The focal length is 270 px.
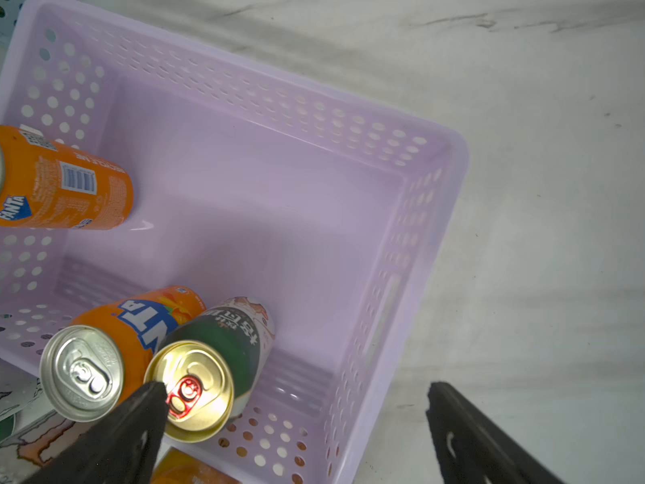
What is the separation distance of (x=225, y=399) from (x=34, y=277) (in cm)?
25.4

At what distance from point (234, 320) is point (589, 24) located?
0.38 meters

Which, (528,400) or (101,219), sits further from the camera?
(528,400)

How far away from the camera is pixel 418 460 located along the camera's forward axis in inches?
10.30

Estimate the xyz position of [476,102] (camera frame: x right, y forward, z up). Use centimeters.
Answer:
(13.7, 25.8, 11.7)

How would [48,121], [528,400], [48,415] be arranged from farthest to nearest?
1. [528,400]
2. [48,121]
3. [48,415]

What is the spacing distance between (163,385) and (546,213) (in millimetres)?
310

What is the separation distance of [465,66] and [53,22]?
347 mm

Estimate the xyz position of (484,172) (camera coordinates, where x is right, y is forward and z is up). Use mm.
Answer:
(143, 258, 58)

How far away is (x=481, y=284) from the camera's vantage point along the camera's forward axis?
259 mm

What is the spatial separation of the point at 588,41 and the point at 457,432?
0.33 metres

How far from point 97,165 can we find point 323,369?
265mm

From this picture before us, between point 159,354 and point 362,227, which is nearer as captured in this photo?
point 159,354

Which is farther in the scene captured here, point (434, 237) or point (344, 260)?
point (344, 260)

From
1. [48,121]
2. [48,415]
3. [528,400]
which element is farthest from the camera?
[528,400]

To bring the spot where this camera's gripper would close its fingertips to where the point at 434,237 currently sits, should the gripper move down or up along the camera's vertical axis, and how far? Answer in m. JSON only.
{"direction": "up", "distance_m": 0.053}

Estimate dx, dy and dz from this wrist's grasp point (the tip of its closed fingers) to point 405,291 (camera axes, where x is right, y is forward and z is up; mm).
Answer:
(61, 84, 21)

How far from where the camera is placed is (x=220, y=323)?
0.17 metres

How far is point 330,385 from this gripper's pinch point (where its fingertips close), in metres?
0.18

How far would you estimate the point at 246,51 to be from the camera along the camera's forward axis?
0.26 meters

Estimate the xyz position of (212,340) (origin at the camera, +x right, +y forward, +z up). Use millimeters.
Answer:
(-66, 156, -55)

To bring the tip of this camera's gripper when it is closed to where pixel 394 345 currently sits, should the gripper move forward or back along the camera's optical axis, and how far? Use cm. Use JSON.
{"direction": "forward", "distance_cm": 8.5}

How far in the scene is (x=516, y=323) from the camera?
25.9 cm

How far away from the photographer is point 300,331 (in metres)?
0.26

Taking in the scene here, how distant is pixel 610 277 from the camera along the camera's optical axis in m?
0.26

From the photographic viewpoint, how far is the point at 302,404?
0.853 feet

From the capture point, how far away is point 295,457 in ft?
0.70
